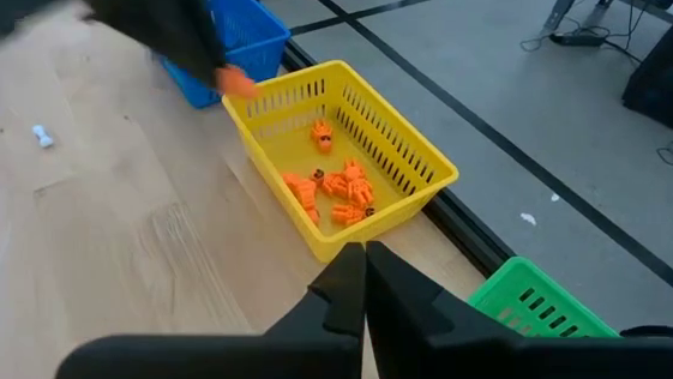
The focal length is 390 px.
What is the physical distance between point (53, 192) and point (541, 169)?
1.670 meters

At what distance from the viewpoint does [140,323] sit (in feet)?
0.789

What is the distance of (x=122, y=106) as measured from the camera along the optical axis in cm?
36.2

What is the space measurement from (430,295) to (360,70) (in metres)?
1.941

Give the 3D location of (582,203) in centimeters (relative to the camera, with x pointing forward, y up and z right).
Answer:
(149.8, -5.2, 93.3)

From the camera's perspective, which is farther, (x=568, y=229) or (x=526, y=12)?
(x=526, y=12)

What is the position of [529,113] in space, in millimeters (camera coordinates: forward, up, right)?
(1820, 352, 891)

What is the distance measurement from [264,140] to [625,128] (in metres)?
2.039

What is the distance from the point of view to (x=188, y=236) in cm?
28.3

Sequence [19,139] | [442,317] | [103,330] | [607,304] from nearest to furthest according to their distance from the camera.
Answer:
[442,317]
[103,330]
[19,139]
[607,304]

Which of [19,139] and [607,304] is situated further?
[607,304]

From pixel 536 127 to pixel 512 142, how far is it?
180 millimetres

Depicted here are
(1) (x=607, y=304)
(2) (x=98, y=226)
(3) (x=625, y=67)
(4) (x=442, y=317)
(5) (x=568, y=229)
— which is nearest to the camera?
(4) (x=442, y=317)

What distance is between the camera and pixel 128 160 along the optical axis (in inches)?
12.71

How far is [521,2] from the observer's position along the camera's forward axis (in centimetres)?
254.5

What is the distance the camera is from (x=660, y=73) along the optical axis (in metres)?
1.797

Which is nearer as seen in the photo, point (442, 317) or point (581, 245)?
point (442, 317)

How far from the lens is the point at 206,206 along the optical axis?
30.1cm

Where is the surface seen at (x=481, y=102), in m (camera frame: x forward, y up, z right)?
(1.839, 0.407, 0.678)

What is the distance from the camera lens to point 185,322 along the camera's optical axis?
9.60 inches

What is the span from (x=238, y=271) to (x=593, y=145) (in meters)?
1.890

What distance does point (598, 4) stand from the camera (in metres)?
2.550

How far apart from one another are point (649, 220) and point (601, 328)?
5.314 ft
